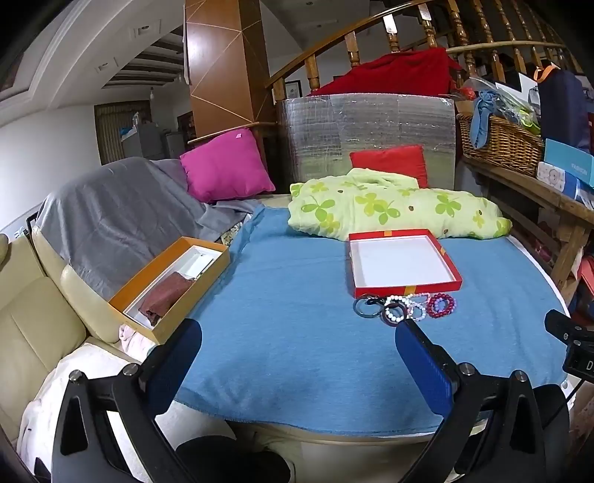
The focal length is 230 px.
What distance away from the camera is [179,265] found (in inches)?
25.46

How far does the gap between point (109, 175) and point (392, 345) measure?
1.02 metres

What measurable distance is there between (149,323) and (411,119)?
1.43m

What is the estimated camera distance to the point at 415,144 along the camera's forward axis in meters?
1.03

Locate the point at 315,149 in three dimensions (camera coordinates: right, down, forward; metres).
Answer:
(0.104, -0.608, 1.208)

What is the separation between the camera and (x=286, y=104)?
1082 mm

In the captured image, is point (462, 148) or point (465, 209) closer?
point (465, 209)

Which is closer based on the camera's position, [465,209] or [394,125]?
[465,209]

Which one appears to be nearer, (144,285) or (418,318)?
(418,318)

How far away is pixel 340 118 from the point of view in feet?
3.51

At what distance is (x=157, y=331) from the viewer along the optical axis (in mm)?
415

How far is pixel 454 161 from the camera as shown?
38.27 inches

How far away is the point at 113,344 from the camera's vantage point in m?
0.48

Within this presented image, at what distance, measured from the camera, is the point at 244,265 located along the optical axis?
675 mm

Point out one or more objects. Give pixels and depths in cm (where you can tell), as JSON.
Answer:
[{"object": "green flowered quilt", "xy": [393, 207], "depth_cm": 68.6}, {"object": "beige sofa", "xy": [33, 308]}, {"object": "empty red tray", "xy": [402, 265], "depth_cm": 55.7}, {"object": "white bead bracelet", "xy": [395, 305]}, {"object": "dark red bead bracelet", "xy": [439, 305]}, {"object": "blue cloth", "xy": [290, 334], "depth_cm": 43.0}]

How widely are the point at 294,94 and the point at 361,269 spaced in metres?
4.31

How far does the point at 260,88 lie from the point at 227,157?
20.16 inches

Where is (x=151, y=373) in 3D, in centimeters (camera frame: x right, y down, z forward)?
(-5.5, 4.4, 6.4)
